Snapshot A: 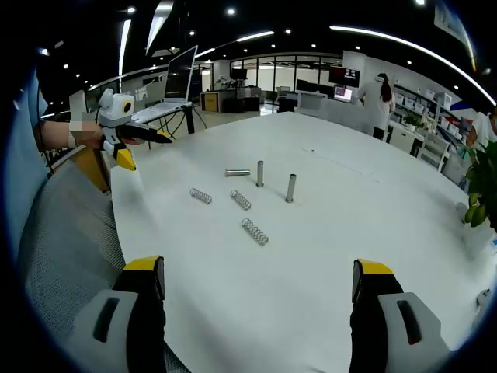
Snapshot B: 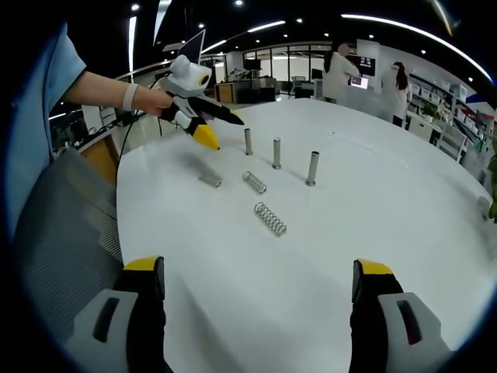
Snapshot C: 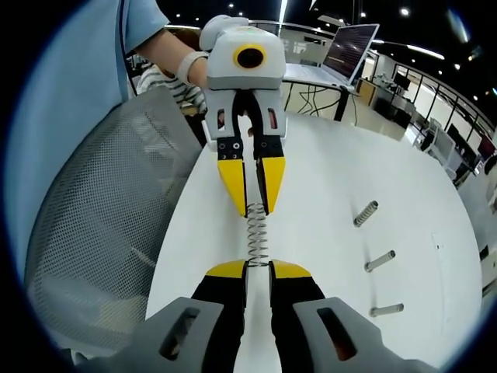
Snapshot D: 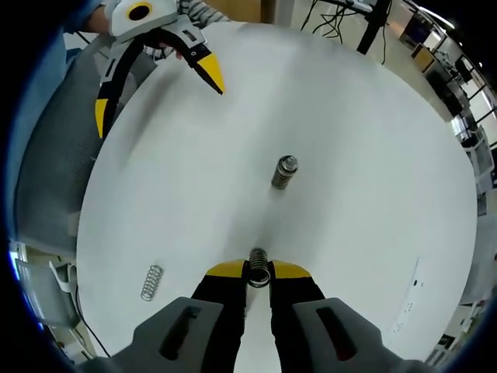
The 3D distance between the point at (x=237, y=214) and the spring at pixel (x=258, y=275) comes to 3.0 inches.
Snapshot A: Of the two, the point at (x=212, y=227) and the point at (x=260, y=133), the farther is the point at (x=260, y=133).
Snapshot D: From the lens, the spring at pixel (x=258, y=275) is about 4.0 inches away.
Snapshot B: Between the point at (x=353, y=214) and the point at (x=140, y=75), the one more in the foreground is the point at (x=353, y=214).
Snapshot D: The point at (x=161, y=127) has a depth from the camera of 7.4 inches.
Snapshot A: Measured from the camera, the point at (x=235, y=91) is 180.6 inches away.
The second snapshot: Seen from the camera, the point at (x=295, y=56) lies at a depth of 172.5 inches.
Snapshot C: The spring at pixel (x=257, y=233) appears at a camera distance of 5.6 inches.
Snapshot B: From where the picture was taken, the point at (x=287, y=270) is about 6.3 inches away.
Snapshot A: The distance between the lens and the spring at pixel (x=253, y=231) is 9.9 inches.
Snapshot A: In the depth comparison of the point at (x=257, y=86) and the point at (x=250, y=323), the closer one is the point at (x=250, y=323).
